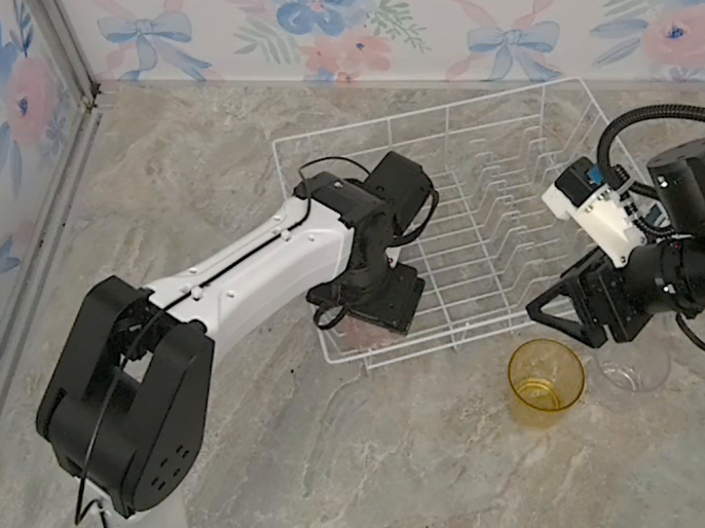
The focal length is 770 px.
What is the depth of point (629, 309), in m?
0.633
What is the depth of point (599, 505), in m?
0.836
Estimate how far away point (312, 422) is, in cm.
89.1
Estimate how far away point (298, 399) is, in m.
0.909
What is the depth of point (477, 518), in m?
0.827
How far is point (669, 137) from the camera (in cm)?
117.3
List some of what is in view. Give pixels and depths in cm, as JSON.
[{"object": "yellow glass cup", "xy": [545, 378], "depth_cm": 91.2}]
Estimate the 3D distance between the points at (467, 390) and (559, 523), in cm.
17.4
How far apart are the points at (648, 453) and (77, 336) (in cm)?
65.2
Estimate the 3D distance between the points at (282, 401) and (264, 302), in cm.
39.9
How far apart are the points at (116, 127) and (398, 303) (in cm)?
60.7
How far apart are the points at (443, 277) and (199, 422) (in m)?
0.533
